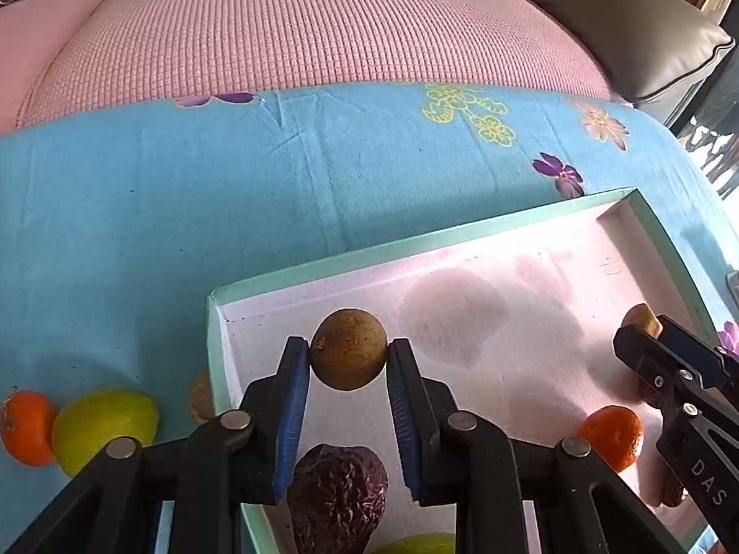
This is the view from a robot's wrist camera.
Tell me if the round brown fruit at [349, 349] would slide into a 1 centimeter opening without touching the sides. Return a boolean.
=> False
Which has the lower depth value, the orange at [614, 430] or the round brown fruit at [349, 349]? Tell me briefly.
=> The round brown fruit, I think.
Can you estimate how far the orange at [614, 430] is from the round brown fruit at [349, 349]? Answer in a sentence.
=> I'd say 13.9 centimeters.
